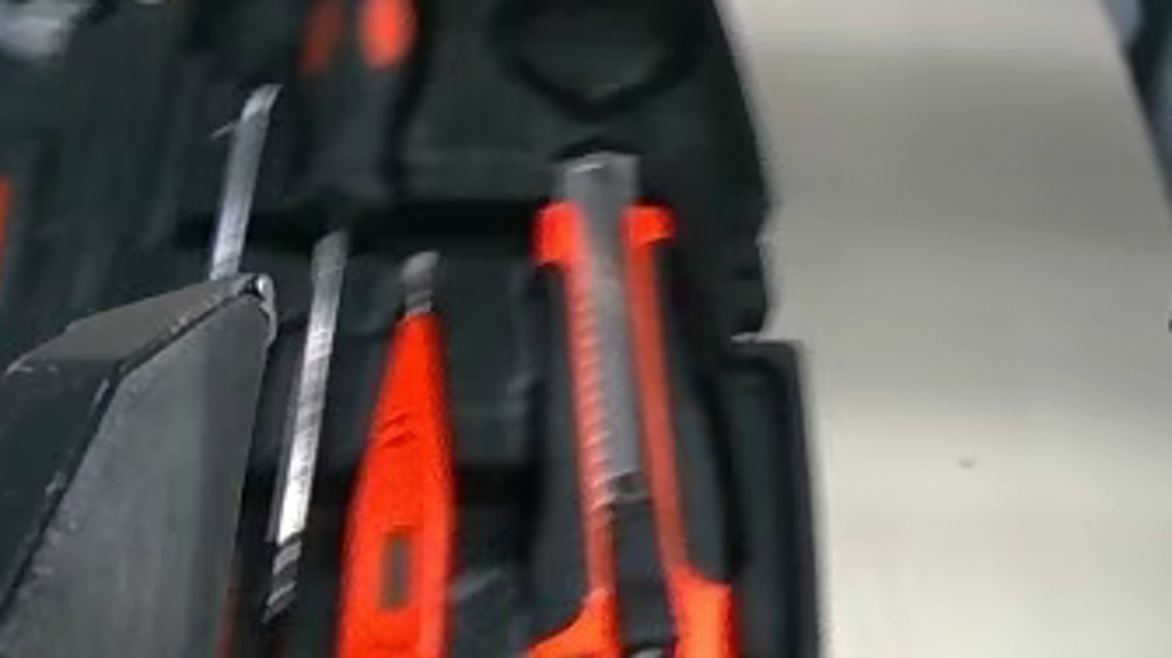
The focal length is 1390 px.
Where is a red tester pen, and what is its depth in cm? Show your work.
Location: (383, 568)
Opposite edges: (348, 543), (456, 552)
Span in the image = sqrt((456 - 348)**2 + (552 - 543)**2) = 108 px
Real span ~ 2.0 cm
Distance from the camera = focal length * real span / span in the image = 1390 * 2.0 / 108 = 25.7 cm
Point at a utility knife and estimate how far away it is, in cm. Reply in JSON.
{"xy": [624, 467], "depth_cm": 26.8}
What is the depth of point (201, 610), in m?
0.088
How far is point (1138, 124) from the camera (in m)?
0.375
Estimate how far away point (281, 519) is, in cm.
25.7
